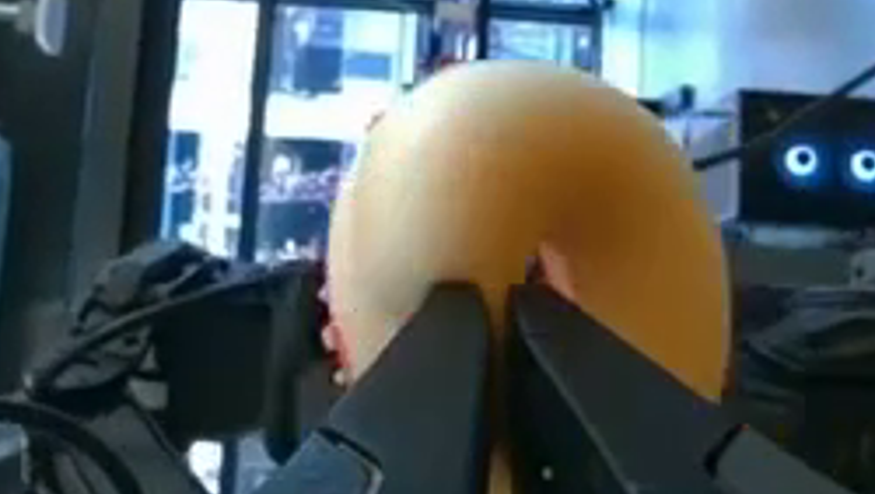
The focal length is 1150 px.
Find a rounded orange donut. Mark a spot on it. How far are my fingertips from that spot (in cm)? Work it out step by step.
Where the fingertips would meet: at (516, 343), depth ≈ 10.9 cm
Rounded orange donut: at (526, 243), depth ≈ 11.0 cm
Ahead = object depth - fingertip depth = 11.0 - 10.9 = 0.1 cm
Right of the fingertips ≈ 0.1 cm
Down from the fingertips ≈ -0.9 cm
Straight-line distance = sqrt(ahead^2 + right^2 + down^2) = sqrt(0.1^2 + 0.1^2 + (-0.9)^2) = 0.9 cm
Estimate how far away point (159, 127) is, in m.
4.470
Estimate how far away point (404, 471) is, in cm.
6.9
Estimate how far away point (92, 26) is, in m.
4.465
